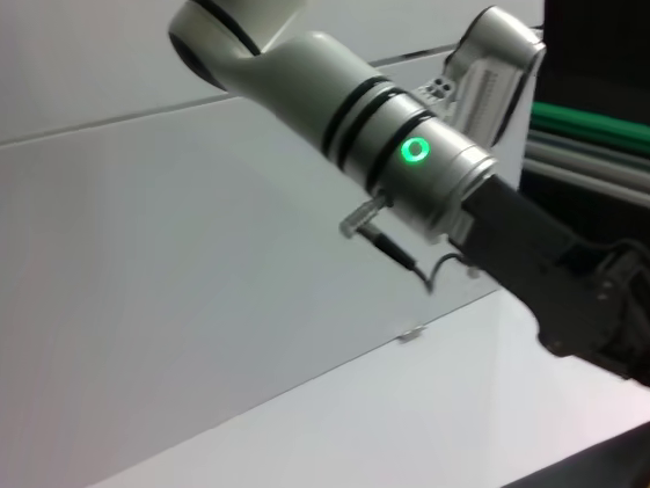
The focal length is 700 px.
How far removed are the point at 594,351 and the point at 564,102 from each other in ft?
5.87

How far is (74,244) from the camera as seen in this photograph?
1.928 feet

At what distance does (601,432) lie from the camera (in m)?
0.78

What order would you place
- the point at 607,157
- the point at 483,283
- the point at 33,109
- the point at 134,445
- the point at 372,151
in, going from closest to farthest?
the point at 372,151, the point at 33,109, the point at 134,445, the point at 483,283, the point at 607,157

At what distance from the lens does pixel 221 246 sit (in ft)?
2.22

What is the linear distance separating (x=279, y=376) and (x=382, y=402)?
12.2cm

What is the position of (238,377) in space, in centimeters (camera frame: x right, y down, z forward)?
(-9.4, 14.4, 75.8)

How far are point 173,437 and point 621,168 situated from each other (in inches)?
52.28

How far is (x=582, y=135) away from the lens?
70.72 inches

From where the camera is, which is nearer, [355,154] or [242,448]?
[355,154]

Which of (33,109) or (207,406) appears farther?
(207,406)

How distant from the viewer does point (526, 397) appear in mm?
825

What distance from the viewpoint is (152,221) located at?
0.62 m

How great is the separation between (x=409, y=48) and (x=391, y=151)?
43.5 cm

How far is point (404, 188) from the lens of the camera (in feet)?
1.04

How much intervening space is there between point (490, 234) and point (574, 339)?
0.05 m

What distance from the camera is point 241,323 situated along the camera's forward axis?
0.73m

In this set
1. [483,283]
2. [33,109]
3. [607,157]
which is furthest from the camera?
[607,157]

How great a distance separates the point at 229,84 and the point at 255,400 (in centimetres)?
48.4

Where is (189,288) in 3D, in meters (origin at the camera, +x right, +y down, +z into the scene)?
(-0.130, 0.042, 0.674)

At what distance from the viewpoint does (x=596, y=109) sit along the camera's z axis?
1866 millimetres

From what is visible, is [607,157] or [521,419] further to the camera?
[607,157]

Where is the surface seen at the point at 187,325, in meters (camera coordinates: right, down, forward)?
(-0.136, 0.080, 0.690)
